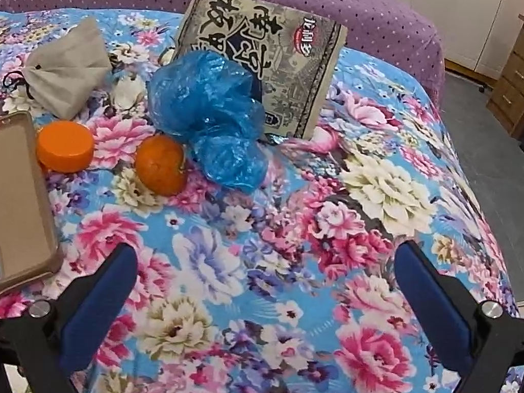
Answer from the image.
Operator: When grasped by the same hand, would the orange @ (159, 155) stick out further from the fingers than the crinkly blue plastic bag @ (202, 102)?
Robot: No.
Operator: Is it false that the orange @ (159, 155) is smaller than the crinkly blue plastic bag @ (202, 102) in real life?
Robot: No.
